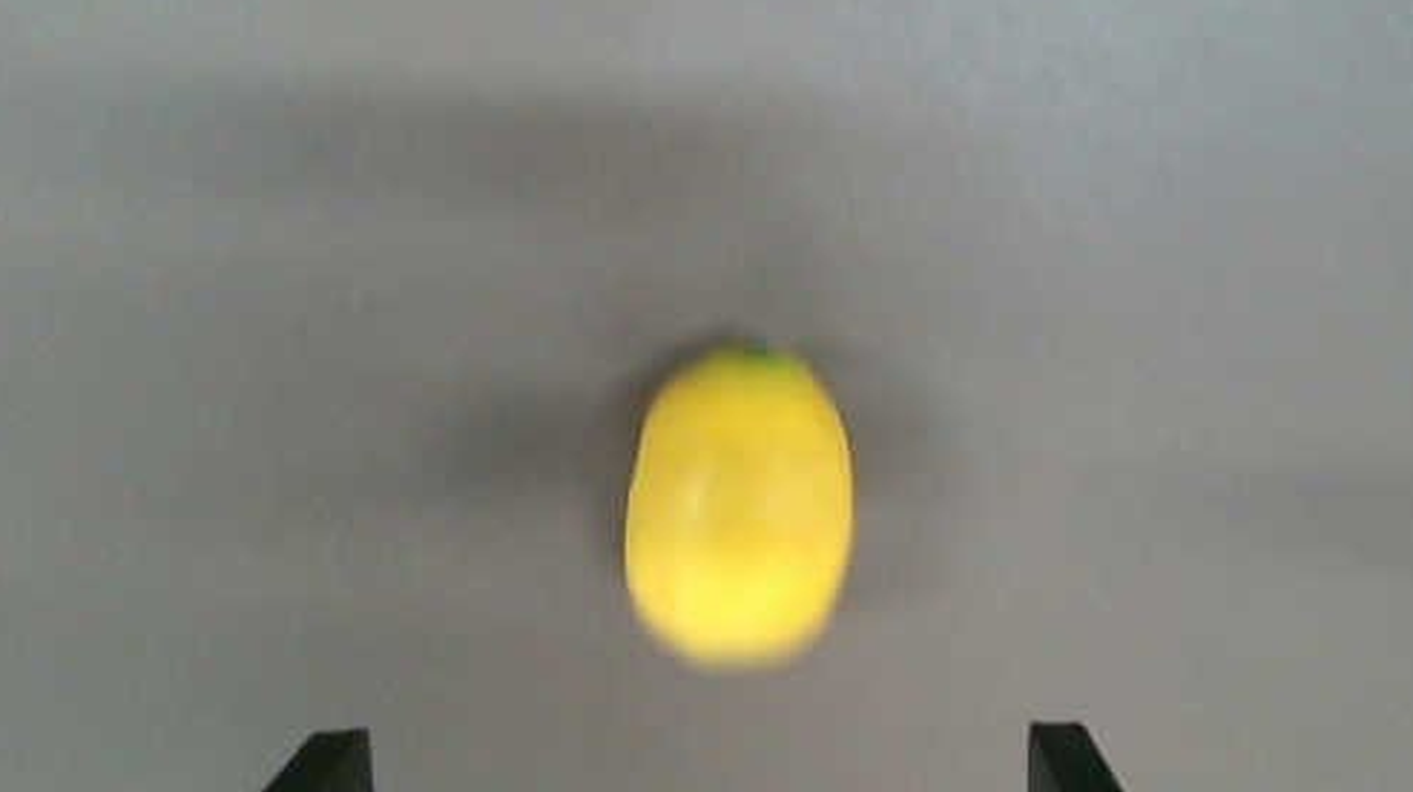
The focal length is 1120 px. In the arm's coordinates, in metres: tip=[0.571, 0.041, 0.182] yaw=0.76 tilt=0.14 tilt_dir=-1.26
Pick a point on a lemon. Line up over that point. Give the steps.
Lemon: at (742, 509)
Going straight down, the gripper lands at: (753, 468)
Offset right in the image ~ -0.003 m
Offset up in the image ~ -0.010 m
Image right, in the arm's axes = (cos(yaw), sin(yaw)) = (cos(0.76), sin(0.76)) = (0.725, 0.689)
Image up, in the arm's axes = (-sin(yaw), cos(yaw)) = (-0.689, 0.725)
Move = offset right * image right + offset up * image up = -0.003 * (0.725, 0.689) + (-0.010) * (-0.689, 0.725) = (0.005, -0.009) m
Target = tip + move = (0.571, 0.041) + (0.005, -0.009) = (0.576, 0.032) m
Length of the move = sqrt(0.005**2 + (-0.009)**2) = 0.010 m
Lined up already (within 0.02 m)? 0.010 < 0.02, so yes
